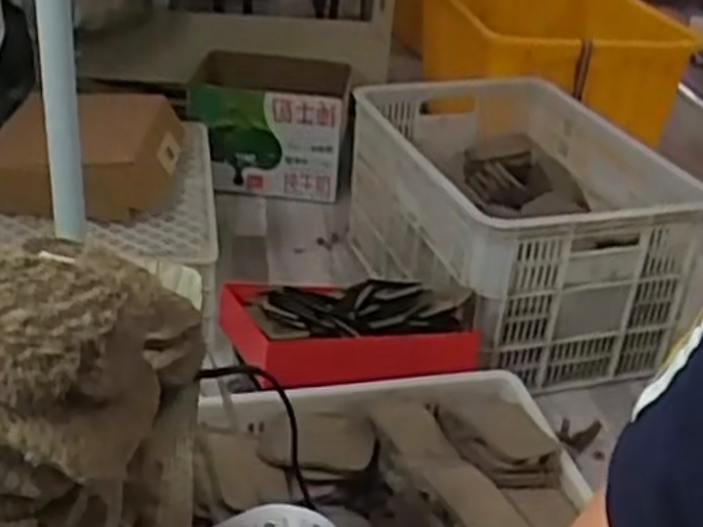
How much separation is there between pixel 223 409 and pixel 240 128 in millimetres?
1005

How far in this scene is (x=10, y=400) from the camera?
337mm

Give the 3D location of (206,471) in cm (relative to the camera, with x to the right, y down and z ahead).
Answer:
(-17.0, 24.3, 108.4)

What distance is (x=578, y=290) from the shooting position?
1.47 metres

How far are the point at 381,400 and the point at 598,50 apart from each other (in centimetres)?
120.7

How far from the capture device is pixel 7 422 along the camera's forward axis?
0.34 meters

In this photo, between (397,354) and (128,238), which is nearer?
(397,354)

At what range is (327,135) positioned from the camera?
1.99m

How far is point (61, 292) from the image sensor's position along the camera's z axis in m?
0.39

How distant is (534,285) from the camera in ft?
4.68

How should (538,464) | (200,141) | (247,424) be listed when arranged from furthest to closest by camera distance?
(200,141), (247,424), (538,464)

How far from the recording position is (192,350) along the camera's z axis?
0.61m

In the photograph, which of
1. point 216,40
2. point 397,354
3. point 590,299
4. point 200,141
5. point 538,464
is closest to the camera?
point 538,464

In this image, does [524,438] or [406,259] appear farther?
[406,259]

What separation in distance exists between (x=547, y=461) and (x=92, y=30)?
1.52 metres

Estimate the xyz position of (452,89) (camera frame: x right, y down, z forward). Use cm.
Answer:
(20.7, -35.5, 189.8)

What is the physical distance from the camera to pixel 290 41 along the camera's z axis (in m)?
2.12

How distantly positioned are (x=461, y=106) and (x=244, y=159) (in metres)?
0.49

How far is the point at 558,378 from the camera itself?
1526mm

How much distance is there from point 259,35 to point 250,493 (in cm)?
128.5

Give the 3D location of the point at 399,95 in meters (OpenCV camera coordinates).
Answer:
(0.095, -0.335, 1.848)

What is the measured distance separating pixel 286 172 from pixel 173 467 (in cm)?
152.0
